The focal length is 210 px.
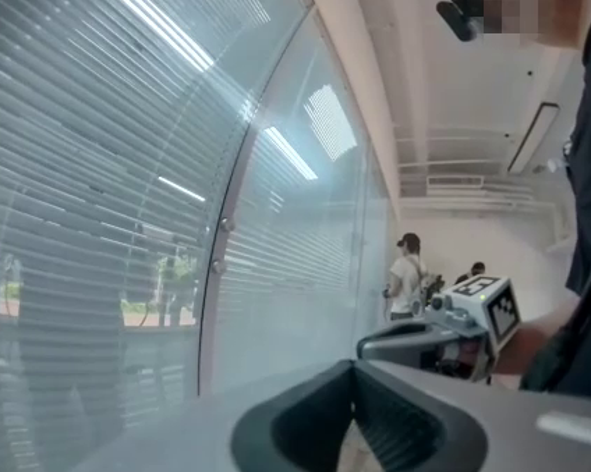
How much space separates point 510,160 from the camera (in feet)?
8.020

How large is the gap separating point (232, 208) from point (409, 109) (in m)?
3.334

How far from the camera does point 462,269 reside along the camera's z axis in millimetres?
2795

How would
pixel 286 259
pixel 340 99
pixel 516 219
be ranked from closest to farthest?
1. pixel 286 259
2. pixel 340 99
3. pixel 516 219

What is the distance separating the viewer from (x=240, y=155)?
56.8 centimetres

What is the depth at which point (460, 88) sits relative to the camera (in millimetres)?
1986

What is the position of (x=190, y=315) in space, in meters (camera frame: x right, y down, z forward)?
(-0.237, 0.168, 0.435)

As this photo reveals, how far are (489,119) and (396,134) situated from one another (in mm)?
1519

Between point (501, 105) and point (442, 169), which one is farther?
point (442, 169)

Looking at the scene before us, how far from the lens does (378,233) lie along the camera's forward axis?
207.7 centimetres

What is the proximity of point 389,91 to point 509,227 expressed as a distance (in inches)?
122.71

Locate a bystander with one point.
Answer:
(407, 274)

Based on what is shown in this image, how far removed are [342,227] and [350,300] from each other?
1.622ft

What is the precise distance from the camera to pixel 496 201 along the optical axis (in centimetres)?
269.3

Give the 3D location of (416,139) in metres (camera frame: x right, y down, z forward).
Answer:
(1.981, -1.717, 3.097)

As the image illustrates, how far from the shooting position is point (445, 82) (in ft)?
6.665

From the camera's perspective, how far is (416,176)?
3.711 m

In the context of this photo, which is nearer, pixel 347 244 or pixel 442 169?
pixel 347 244
